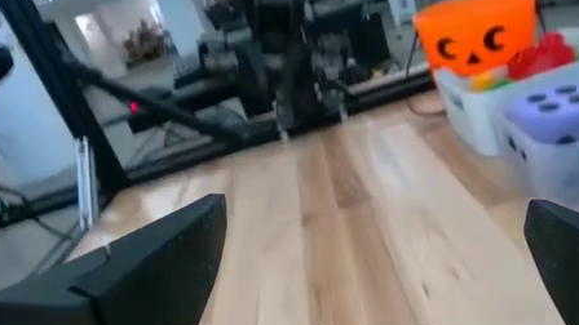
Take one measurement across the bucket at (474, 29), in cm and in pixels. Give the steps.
Actual size ≈ 15.8 cm
Opposite edges: (423, 48), (535, 13)
Size in pixels = √((535 - 423)² + (48 - 13)²) = 117 px
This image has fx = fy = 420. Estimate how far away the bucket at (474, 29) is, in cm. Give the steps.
Distance = focal length · actual size / size in pixels = 420 · 15.8 / 117 = 56.7 cm
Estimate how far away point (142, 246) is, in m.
0.074
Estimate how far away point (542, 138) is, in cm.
34.0
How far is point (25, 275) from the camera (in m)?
0.544
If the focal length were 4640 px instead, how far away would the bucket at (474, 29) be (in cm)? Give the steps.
Distance = focal length · actual size / size in pixels = 4640 · 15.8 / 117 = 626.6 cm
